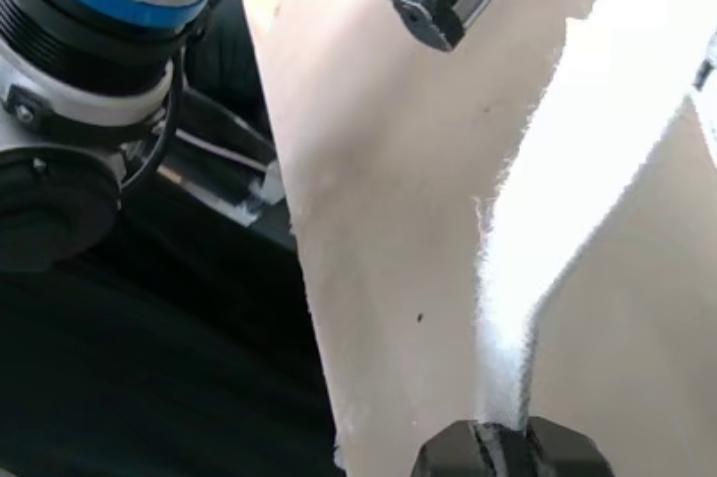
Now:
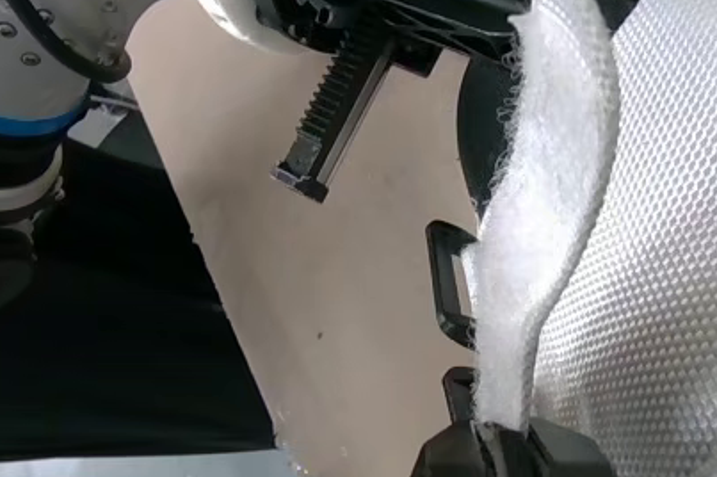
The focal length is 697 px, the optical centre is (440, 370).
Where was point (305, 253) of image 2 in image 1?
[422, 221]
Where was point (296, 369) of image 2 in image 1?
[380, 361]
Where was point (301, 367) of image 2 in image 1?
[388, 359]
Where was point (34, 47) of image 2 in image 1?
out of view
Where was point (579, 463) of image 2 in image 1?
on the gripper
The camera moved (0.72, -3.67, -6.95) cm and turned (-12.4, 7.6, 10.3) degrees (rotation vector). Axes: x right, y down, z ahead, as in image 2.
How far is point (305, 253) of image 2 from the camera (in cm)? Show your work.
In image 1: (422, 221)
Lens distortion: small
Without the rotation = (422, 221) rotated by (12.4, -7.6, -10.3) degrees = (281, 65)
Shift in y = 65 - 253 = -188 px
Pixels from centre = 65 - 370 = -305 px
Depth = (focal length × move down - pixels from centre × move ahead) / shift = (697 × (-3.67) - (-305) × (-6.95)) / (-188) = (-2557.99 - 2119.75) / (-188) = -4677.74 / (-188) = 24.9 cm
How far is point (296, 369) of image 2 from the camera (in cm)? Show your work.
In image 1: (380, 361)
Lens distortion: small
Without the rotation = (380, 361) rotated by (12.4, -7.6, -10.3) degrees = (268, 226)
Shift in y = 226 - 369 = -143 px
Pixels from centre = 226 - 370 = -144 px
Depth = (focal length × move down - pixels from centre × move ahead) / shift = (697 × (-3.67) - (-144) × (-6.95)) / (-143) = (-2557.99 - 1000.8) / (-143) = -3558.79 / (-143) = 24.9 cm
